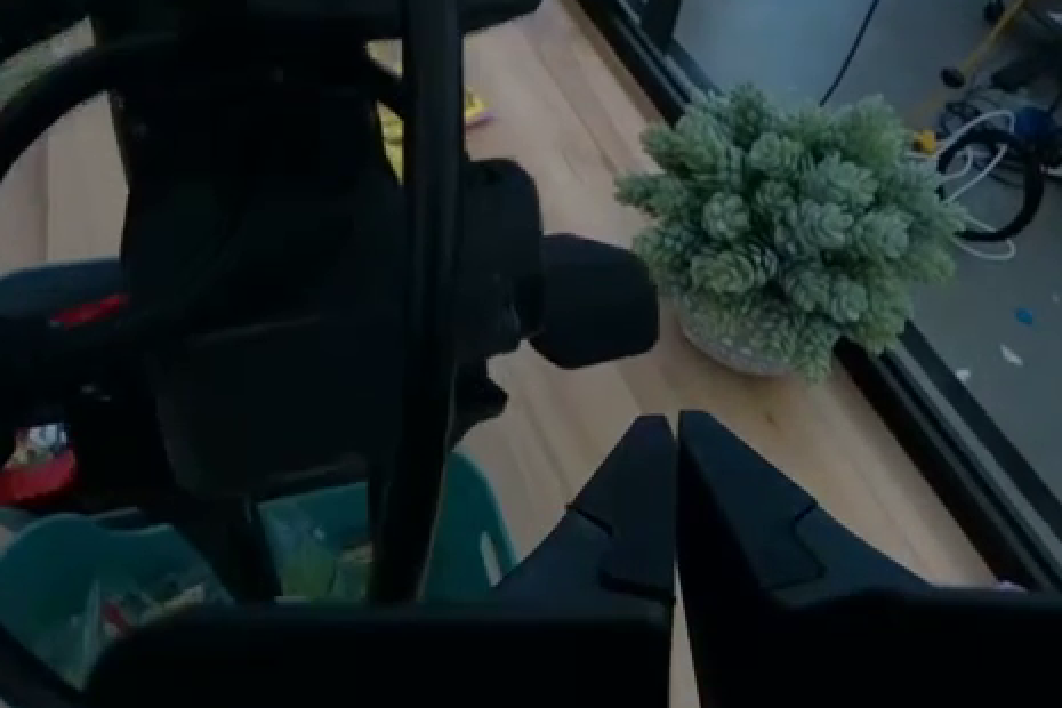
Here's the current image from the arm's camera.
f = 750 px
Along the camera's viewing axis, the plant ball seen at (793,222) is 30.6 centimetres out.
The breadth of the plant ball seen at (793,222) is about 12.2 centimetres.
